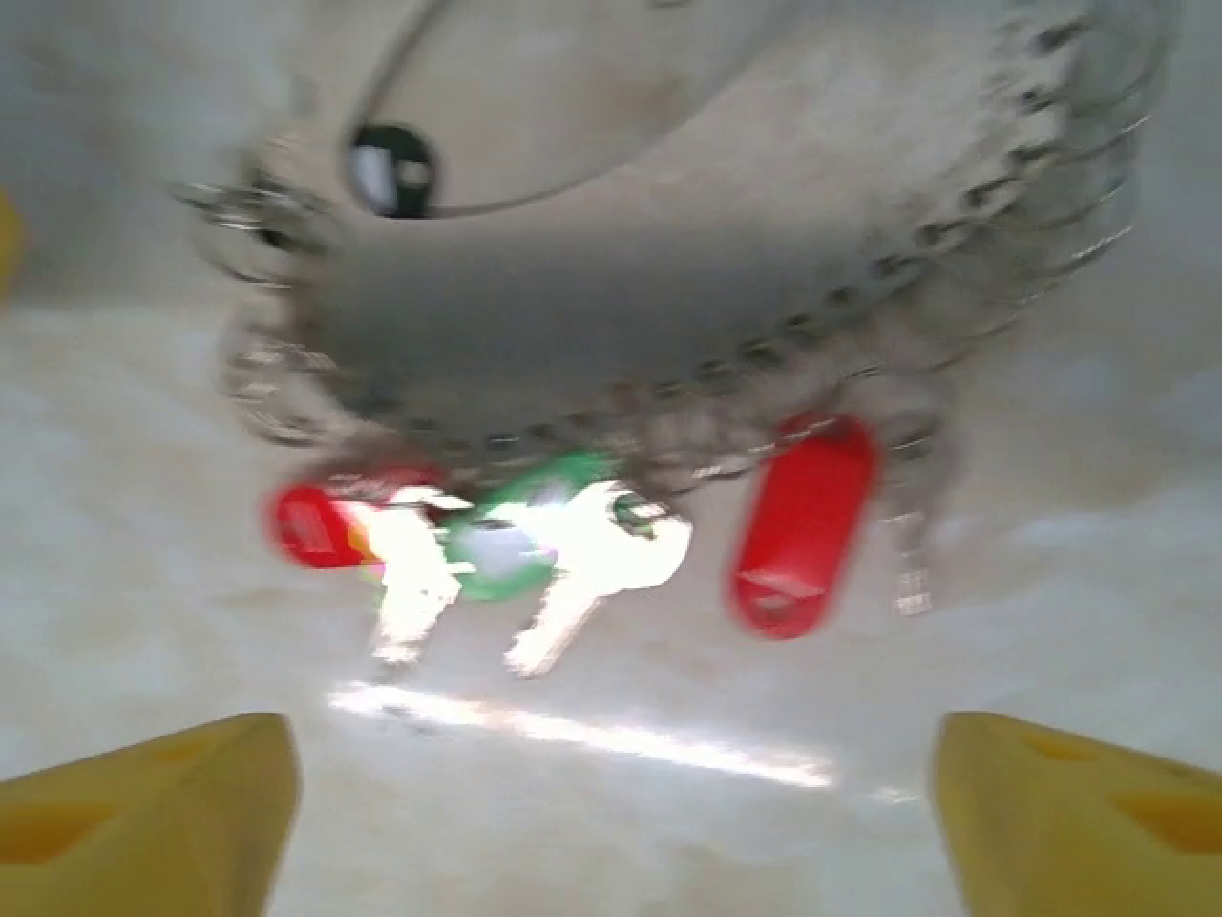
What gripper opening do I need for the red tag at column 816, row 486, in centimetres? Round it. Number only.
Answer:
2
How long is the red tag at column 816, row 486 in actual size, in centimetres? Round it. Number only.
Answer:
4
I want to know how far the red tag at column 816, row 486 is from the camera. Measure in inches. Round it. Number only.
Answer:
6
